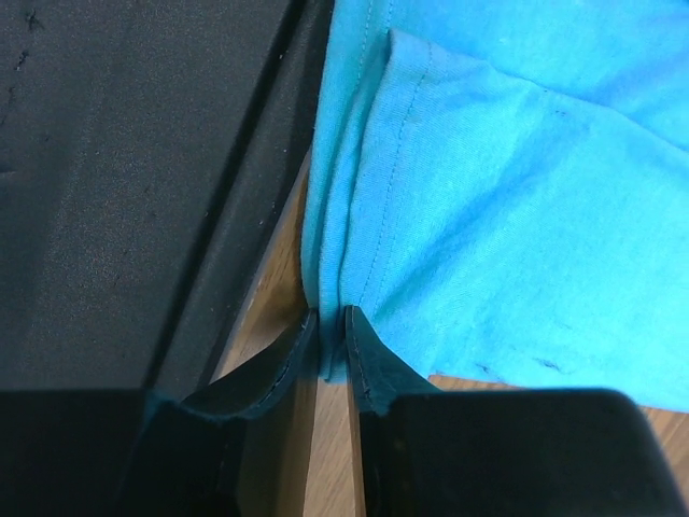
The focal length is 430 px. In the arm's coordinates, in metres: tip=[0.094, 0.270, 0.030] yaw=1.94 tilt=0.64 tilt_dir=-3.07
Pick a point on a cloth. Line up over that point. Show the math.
Cloth: pixel (498, 201)
Going straight down, the gripper lands at: (331, 316)
Offset right in the image ≈ 0.061 m
Offset up in the image ≈ 0.038 m
Image right, in the arm's axes = (cos(yaw), sin(yaw)) = (cos(1.94), sin(1.94)) = (-0.361, 0.933)
Image up, in the arm's axes = (-sin(yaw), cos(yaw)) = (-0.933, -0.361)
Move = offset right × image right + offset up × image up = 0.061 × (-0.361, 0.933) + 0.038 × (-0.933, -0.361) = (-0.057, 0.043) m
Goal = tip + move = (0.094, 0.270) + (-0.057, 0.043) = (0.037, 0.313) m
Distance to move = √((-0.057)² + 0.043²) = 0.071 m
Lined up before moving (within 0.02 m)? 0.071 ≥ 0.02, so no
